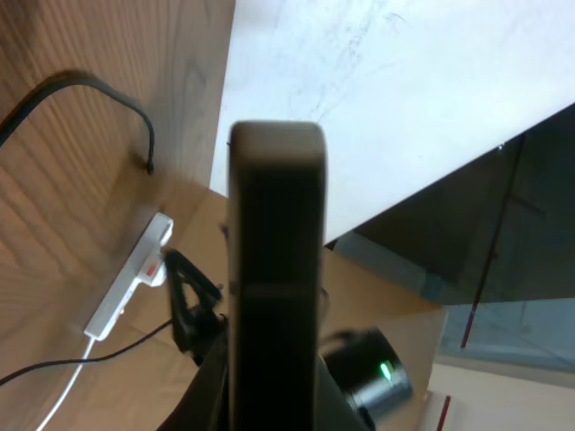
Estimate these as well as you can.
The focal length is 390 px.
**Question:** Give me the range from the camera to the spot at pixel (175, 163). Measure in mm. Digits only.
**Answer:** 569

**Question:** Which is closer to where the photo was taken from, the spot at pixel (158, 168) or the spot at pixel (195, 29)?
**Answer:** spot at pixel (195, 29)

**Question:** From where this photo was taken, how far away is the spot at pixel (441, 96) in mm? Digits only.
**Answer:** 443

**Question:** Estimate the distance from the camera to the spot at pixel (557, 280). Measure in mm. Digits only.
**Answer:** 844

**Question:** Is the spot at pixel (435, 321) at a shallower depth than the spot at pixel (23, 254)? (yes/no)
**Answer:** No.

